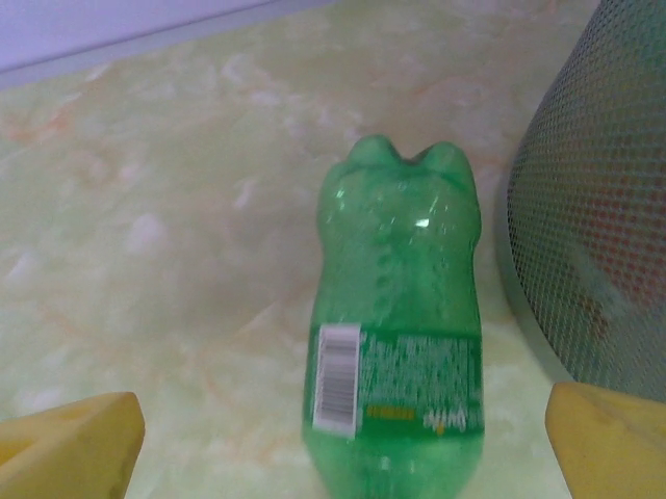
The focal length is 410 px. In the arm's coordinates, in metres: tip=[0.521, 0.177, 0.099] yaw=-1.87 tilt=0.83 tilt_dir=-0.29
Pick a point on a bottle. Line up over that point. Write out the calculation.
Bottle: at (393, 394)
Spot straight below the gripper: (345, 411)
Gap right in the picture ≈ 0.014 m
Gap up in the picture ≈ 0.004 m
Picture right, in the arm's axes = (cos(yaw), sin(yaw)) = (cos(-1.87), sin(-1.87)) = (-0.295, -0.956)
Picture up, in the arm's axes = (-sin(yaw), cos(yaw)) = (0.956, -0.295)
Move = gap right * picture right + gap up * picture up = 0.014 * (-0.295, -0.956) + 0.004 * (0.956, -0.295) = (0.000, -0.015) m
New position = tip + move = (0.521, 0.177) + (0.000, -0.015) = (0.521, 0.162) m
Distance to move = sqrt(0.000^2 + (-0.015)^2) = 0.015 m
Lined up already (within 0.02 m)? 0.015 < 0.02, so yes
